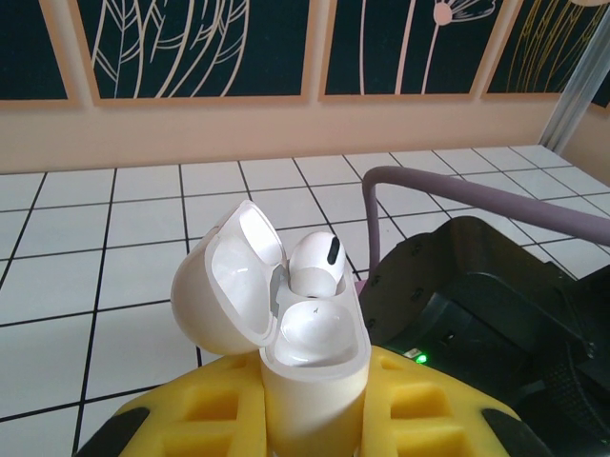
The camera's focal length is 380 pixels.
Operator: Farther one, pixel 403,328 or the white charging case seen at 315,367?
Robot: I'd go with pixel 403,328.
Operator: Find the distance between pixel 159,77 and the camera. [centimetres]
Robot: I'd say 55.2cm.
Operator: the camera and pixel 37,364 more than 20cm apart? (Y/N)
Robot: Y
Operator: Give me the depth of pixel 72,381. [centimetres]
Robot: Roughly 33.4cm.
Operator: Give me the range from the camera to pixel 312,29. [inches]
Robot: I'd estimate 22.7in.
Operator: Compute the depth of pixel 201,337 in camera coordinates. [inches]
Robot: About 2.7in.
